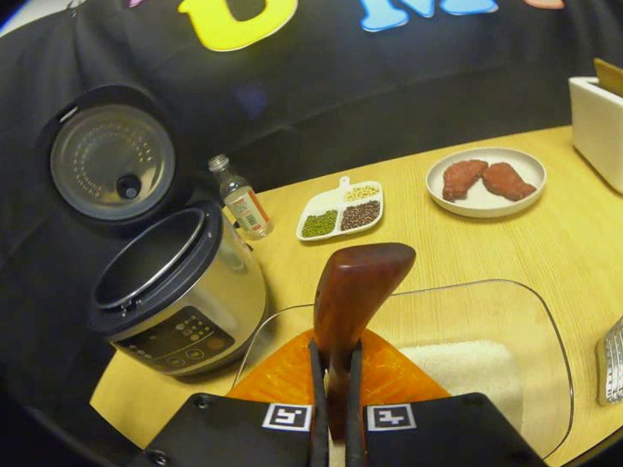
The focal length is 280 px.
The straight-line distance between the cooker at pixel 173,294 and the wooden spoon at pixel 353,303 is 0.20 m.
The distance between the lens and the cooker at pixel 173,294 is 0.22 m.
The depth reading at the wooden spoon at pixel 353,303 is 0.09 m.
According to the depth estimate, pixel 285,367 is 0.10 m from the camera.
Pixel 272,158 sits 0.73 m from the camera.
